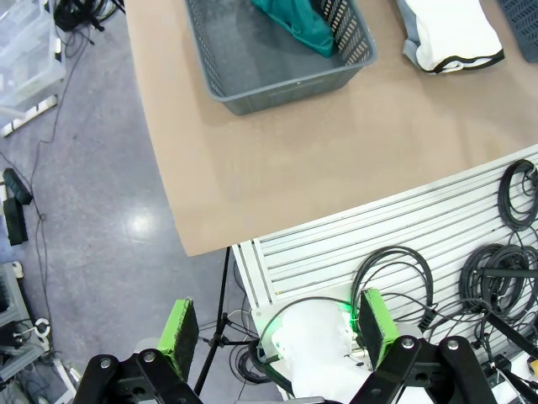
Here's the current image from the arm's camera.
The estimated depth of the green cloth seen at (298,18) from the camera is 419 millimetres.
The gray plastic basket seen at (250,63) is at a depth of 464 millimetres.
